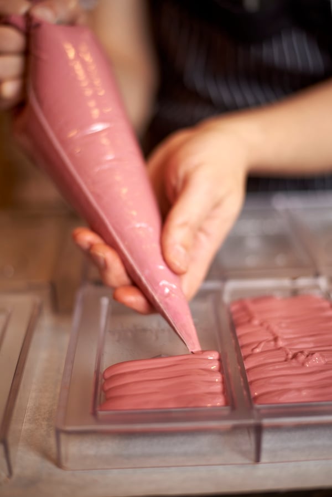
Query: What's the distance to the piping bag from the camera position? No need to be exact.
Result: 47 centimetres
